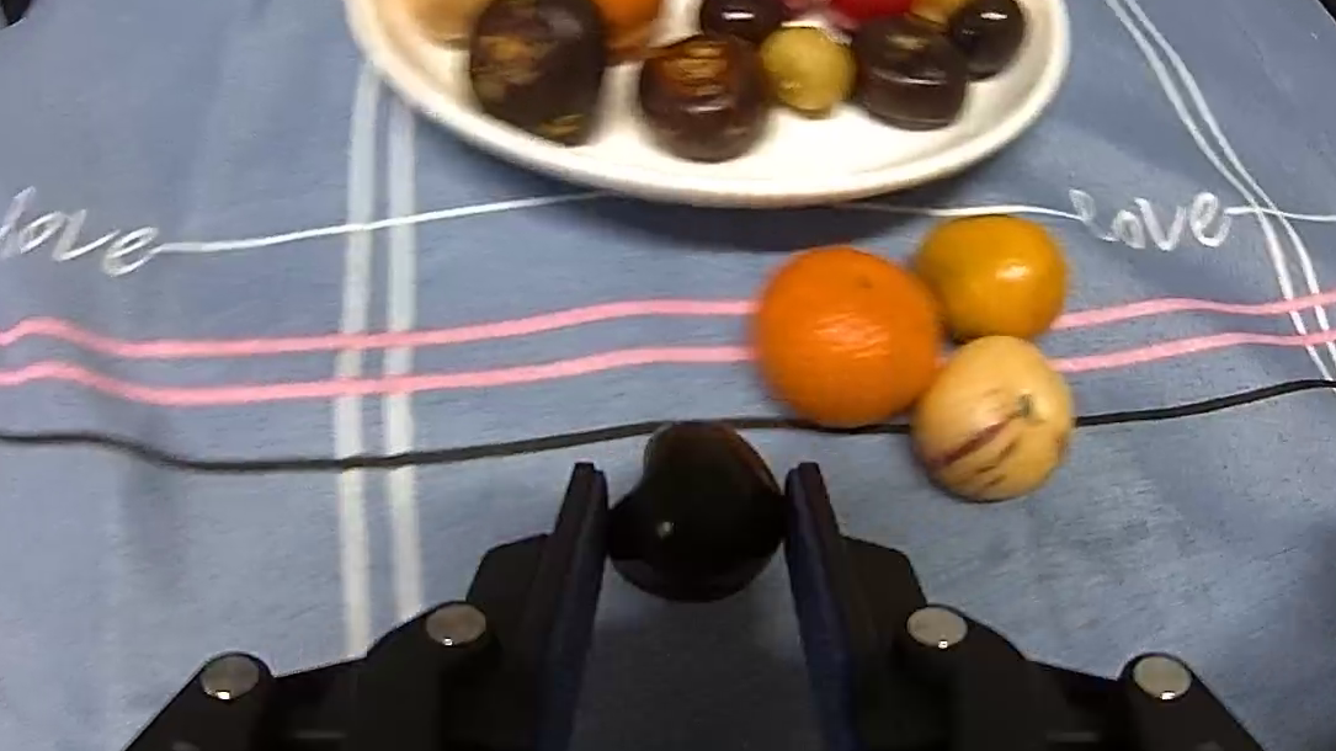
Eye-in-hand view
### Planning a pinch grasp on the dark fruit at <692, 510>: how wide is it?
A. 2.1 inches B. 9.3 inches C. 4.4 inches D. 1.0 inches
D. 1.0 inches

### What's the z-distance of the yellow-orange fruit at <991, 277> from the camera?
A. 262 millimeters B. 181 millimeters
B. 181 millimeters

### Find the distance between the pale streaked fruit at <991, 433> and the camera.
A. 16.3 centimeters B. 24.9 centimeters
A. 16.3 centimeters

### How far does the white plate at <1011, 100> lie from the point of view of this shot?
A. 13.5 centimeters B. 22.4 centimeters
B. 22.4 centimeters

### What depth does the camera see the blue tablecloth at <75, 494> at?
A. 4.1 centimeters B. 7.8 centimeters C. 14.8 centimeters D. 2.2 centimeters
C. 14.8 centimeters

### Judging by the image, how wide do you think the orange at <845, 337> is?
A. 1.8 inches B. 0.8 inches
A. 1.8 inches

